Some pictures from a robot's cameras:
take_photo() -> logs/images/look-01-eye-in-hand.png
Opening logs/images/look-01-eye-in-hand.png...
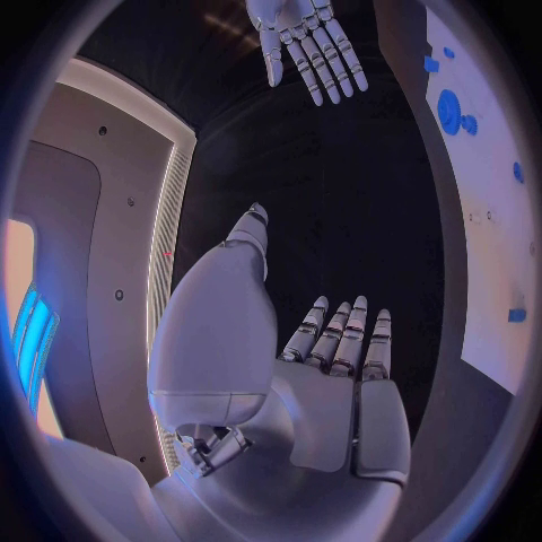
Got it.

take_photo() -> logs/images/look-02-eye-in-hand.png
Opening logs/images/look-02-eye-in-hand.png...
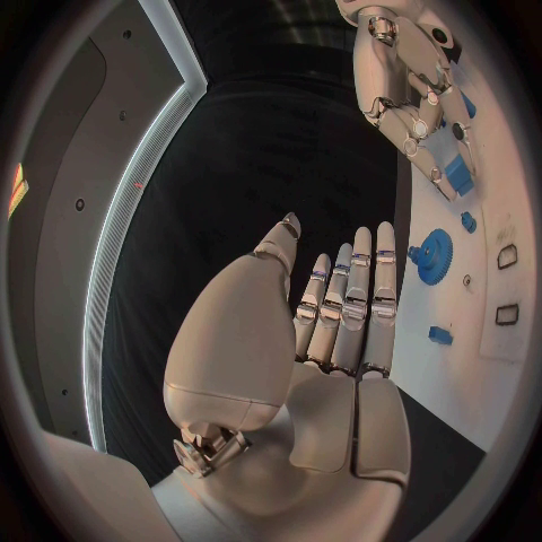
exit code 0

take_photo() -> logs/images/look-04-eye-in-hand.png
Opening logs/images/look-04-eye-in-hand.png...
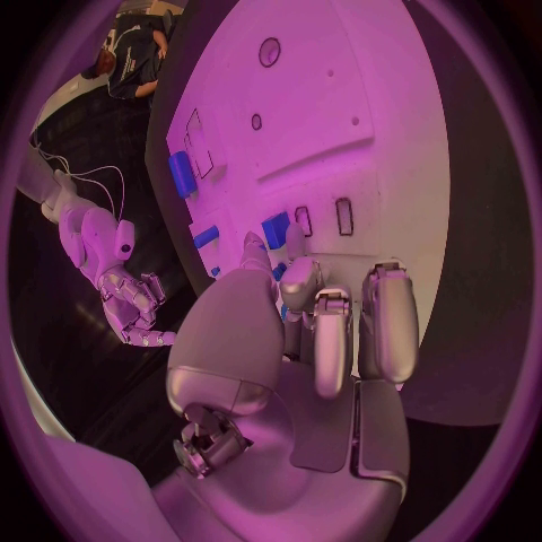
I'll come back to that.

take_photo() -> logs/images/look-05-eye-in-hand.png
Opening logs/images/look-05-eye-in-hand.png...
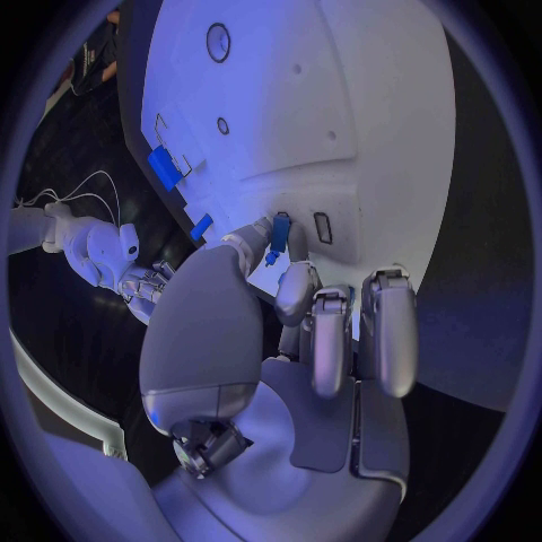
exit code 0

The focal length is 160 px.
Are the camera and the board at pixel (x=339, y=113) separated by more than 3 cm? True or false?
True.
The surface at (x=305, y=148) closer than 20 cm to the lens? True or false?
True.
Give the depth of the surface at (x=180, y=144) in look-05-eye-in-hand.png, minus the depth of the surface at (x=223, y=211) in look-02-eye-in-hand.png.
-52.6 cm.
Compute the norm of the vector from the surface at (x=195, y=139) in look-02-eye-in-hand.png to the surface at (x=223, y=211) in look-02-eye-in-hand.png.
Approx. 64.7 cm.
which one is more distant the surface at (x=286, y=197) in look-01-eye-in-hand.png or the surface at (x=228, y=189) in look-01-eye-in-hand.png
The surface at (x=228, y=189) in look-01-eye-in-hand.png.
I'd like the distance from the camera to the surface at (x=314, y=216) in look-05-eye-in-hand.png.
Approx. 10.9 cm.
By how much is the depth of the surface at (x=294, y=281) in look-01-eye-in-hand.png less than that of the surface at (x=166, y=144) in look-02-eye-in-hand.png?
36.3 cm.
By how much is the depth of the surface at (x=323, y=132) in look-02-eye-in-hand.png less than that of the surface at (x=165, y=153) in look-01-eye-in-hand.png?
40.2 cm.
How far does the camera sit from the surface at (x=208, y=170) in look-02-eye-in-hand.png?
Approx. 73.1 cm.
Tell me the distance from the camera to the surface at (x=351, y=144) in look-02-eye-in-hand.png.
Approx. 58.0 cm.
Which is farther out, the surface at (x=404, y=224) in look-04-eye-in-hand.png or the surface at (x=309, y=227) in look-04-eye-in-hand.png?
The surface at (x=309, y=227) in look-04-eye-in-hand.png.
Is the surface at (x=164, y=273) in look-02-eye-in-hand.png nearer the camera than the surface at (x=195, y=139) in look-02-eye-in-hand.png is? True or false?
True.
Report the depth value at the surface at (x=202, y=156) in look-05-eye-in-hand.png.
Approx. 14.5 cm.
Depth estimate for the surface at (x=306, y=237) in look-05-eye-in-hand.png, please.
Approx. 12.7 cm.
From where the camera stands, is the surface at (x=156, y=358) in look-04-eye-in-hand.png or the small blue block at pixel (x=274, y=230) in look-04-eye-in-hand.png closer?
The small blue block at pixel (x=274, y=230) in look-04-eye-in-hand.png.
